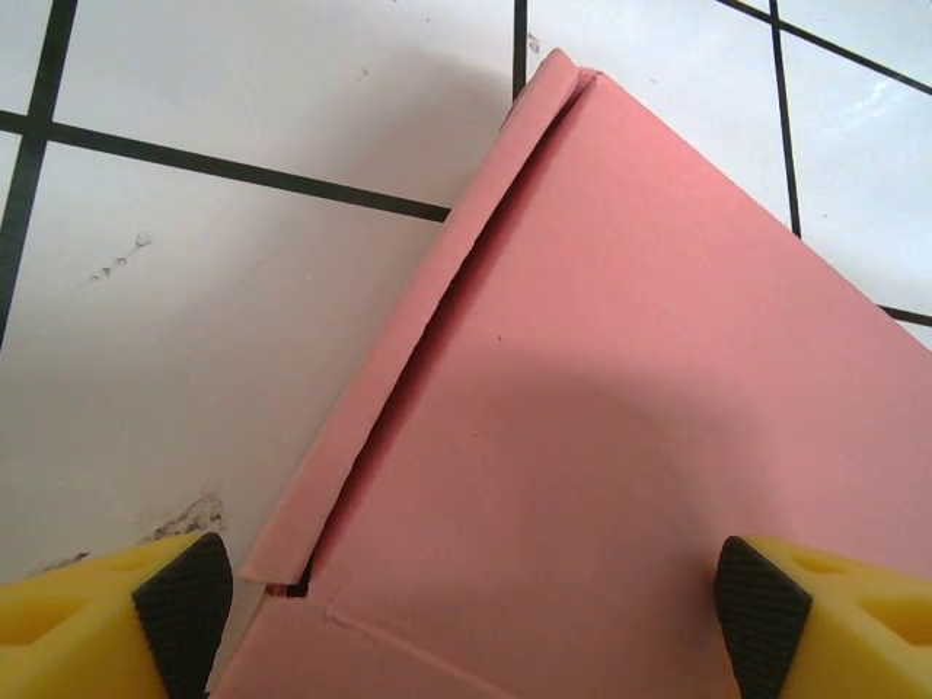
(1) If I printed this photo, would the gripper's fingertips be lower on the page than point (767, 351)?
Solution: Yes.
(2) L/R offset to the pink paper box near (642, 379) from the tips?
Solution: I'd say 2.9cm right.
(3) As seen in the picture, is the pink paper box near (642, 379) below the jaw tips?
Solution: No.
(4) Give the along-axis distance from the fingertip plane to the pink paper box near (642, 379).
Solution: Roughly 1.8cm ahead of the tips.
